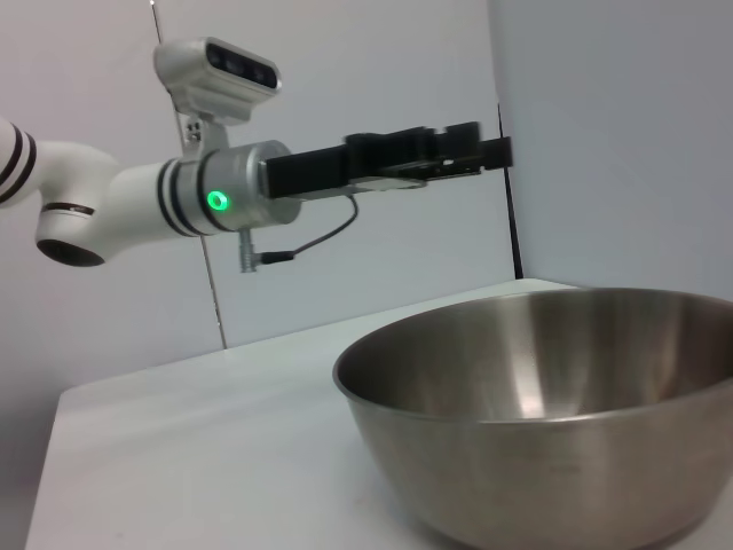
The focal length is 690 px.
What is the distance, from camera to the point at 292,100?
818 mm

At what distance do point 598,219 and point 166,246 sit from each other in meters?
0.498

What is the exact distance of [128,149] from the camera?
76.2 centimetres

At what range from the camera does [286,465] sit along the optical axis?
496mm

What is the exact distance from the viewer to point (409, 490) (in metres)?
0.350

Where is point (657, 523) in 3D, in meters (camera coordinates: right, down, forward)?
(0.130, 0.113, 0.320)

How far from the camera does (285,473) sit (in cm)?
48.3

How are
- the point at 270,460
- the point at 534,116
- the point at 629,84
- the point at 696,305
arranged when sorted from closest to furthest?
the point at 696,305 → the point at 270,460 → the point at 629,84 → the point at 534,116

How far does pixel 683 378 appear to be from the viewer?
16.26 inches

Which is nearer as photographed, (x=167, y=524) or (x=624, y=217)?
(x=167, y=524)

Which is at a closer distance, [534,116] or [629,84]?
[629,84]

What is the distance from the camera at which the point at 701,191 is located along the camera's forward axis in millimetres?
667

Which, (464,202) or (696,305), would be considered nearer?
(696,305)

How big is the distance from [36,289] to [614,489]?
65.0 cm

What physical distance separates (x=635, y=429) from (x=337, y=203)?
1.998 ft

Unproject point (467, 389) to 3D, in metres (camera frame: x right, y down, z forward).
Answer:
(0.064, 0.077, 0.478)

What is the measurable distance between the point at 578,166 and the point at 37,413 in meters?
0.673

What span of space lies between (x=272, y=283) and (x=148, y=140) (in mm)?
215

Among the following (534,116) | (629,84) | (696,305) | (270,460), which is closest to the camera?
(696,305)

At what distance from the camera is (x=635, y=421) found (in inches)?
11.38

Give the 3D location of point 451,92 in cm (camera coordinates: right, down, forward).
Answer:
(10.0, -23.7, 89.6)

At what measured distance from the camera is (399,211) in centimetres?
89.2

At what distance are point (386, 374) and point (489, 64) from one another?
0.592 meters
